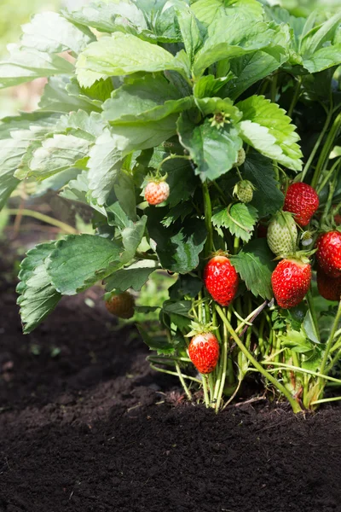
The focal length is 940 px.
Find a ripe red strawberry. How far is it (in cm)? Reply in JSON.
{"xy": [221, 280], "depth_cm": 72.0}
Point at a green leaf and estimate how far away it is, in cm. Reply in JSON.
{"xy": [122, 58], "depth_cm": 64.6}
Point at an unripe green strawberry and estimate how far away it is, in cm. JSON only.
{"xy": [282, 234], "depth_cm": 71.8}
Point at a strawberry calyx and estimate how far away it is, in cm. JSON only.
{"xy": [200, 328], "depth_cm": 74.9}
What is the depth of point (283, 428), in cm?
76.5
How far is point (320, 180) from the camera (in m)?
0.78
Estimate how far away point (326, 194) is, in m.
0.79
